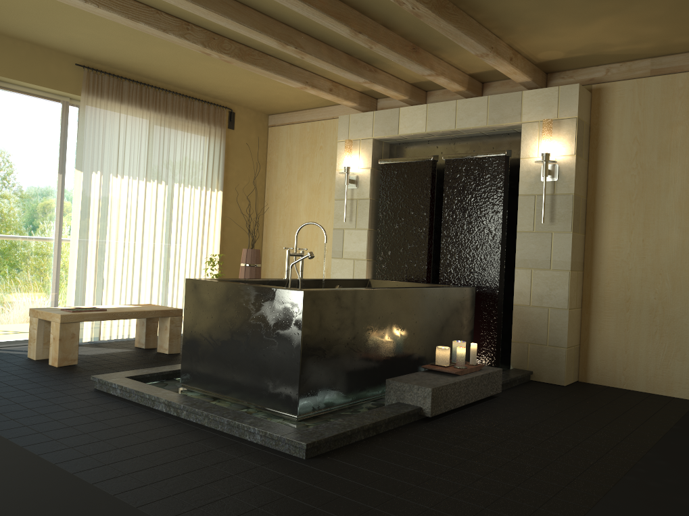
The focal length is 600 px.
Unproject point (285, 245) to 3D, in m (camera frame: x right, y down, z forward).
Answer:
(-0.71, -0.15, 7.20)

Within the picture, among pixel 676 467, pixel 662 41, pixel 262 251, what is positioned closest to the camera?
pixel 676 467

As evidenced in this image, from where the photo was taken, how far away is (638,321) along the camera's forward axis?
4.77 meters

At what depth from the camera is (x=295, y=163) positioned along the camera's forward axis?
7133 mm

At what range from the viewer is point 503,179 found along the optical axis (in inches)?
204

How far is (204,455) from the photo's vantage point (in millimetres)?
2782

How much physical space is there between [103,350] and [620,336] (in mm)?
4416

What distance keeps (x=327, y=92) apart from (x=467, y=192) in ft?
5.48

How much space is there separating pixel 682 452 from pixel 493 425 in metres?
0.98

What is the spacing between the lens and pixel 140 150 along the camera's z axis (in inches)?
237

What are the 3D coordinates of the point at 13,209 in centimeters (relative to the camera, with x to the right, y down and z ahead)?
(-293, -43, 530)

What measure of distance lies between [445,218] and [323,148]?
2.00 metres

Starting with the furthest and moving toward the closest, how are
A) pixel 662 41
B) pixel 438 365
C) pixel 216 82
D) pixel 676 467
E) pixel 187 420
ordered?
1. pixel 216 82
2. pixel 662 41
3. pixel 438 365
4. pixel 187 420
5. pixel 676 467

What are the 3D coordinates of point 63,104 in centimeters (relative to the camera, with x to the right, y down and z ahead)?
(-263, -144, 560)

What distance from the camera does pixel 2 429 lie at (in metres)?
3.02

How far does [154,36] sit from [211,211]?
89.9 inches

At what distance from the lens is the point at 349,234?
6186 millimetres

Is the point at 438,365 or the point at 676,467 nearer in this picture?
the point at 676,467

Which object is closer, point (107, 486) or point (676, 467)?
point (107, 486)

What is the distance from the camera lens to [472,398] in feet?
13.0

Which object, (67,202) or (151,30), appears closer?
(151,30)

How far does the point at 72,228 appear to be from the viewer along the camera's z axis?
5513 mm

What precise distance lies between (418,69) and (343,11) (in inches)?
43.4
